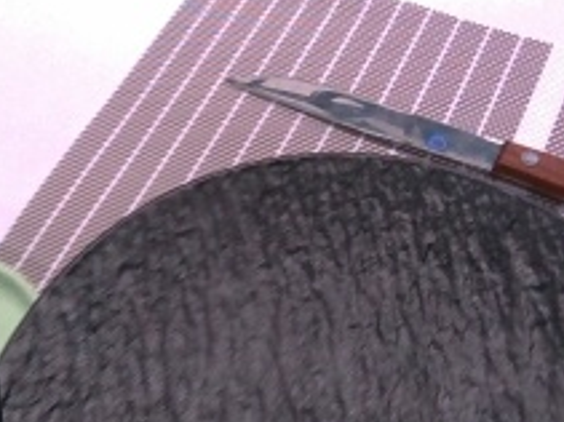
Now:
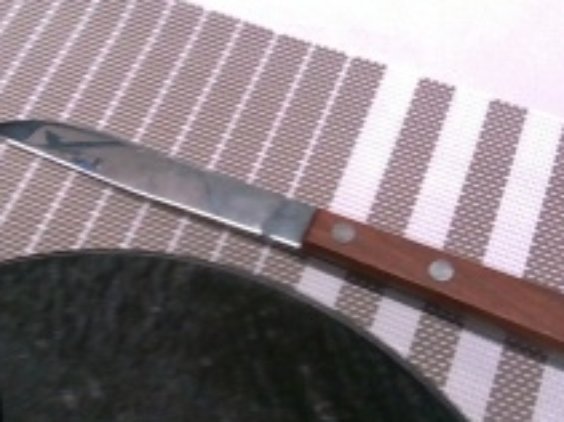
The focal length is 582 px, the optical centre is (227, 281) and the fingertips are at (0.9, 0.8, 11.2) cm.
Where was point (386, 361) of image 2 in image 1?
out of view
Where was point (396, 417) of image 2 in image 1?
out of view
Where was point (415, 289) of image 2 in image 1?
out of view
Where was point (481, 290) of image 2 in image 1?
out of view
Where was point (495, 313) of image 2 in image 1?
out of view
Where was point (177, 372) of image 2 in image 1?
[406, 245]
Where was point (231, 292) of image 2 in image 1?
[453, 186]
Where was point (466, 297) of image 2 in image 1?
out of view
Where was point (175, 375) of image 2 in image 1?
[404, 247]
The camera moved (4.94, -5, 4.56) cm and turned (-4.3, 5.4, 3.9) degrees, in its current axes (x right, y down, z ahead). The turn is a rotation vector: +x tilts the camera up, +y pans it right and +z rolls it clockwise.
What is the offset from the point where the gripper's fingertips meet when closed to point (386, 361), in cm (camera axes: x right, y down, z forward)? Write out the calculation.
Same point in image 1: out of view, so can't triangulate
Estimated depth: about 13.0 cm
Right of the camera = (x - centre x) * depth / focal length = (386 - 227) * 13.0 / 582 = 3.6 cm
Down from the camera = (y - centre y) * depth / focal length = (361 - 281) * 13.0 / 582 = 1.8 cm
From the fingertips = (right, down, depth) - fingertips = (3.6, 1.8, 13.0) - (0.9, 0.8, 11.2) = (2.7, 1.0, 1.8) cm
Between the fingers? maybe
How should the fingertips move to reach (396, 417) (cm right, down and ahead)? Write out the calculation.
Same point in image 1: out of view, so can't triangulate
Estimated depth: about 12.8 cm
Right of the camera = (x - centre x) * depth / focal length = (396 - 227) * 12.8 / 582 = 3.7 cm
Down from the camera = (y - centre y) * depth / focal length = (417 - 281) * 12.8 / 582 = 3.0 cm
From the fingertips = (right, down, depth) - fingertips = (3.7, 3.0, 12.8) - (0.9, 0.8, 11.2) = (2.8, 2.2, 1.6) cm
Between the fingers? no
